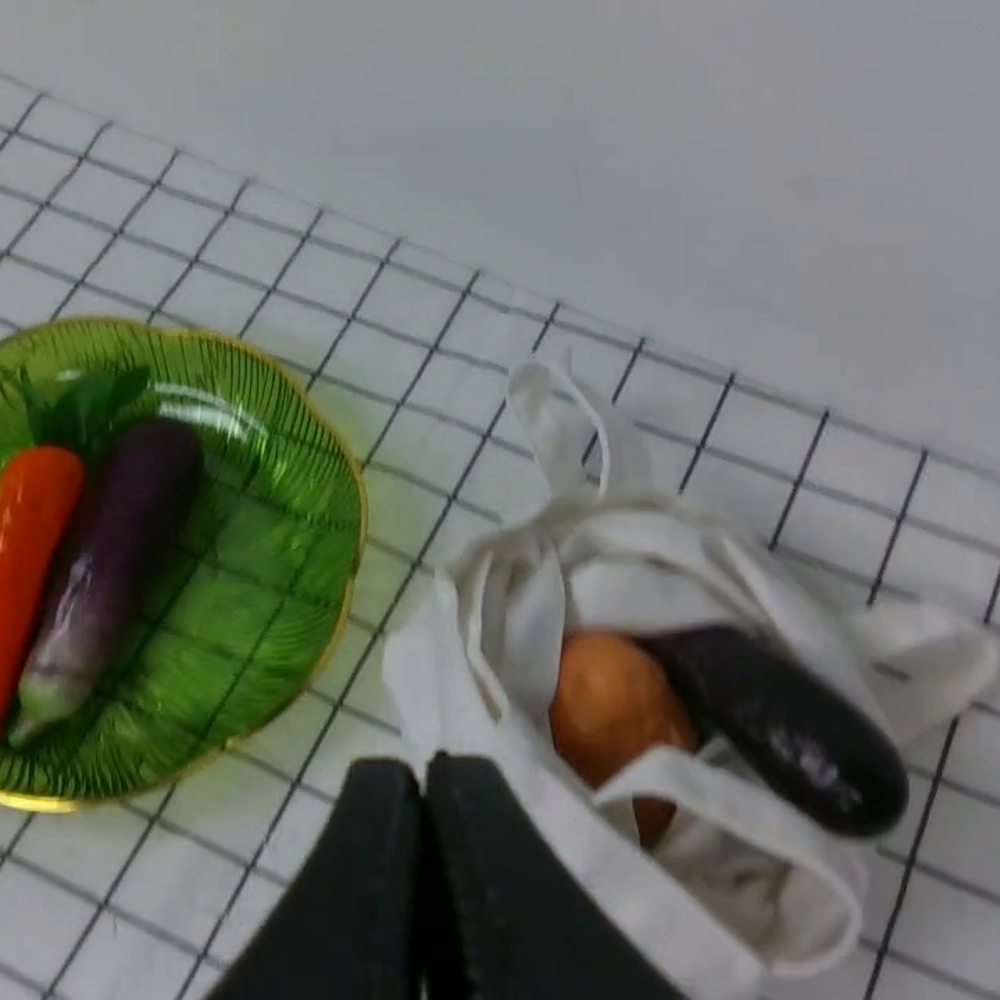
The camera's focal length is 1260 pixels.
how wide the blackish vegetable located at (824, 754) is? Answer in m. I'd put it at 0.040 meters.
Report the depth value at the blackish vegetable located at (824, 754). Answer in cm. Estimated at 44.1 centimeters.
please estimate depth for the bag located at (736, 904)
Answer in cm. The depth is 44.3 centimeters.
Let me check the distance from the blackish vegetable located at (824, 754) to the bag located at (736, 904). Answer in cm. Roughly 6.1 centimeters in a straight line.
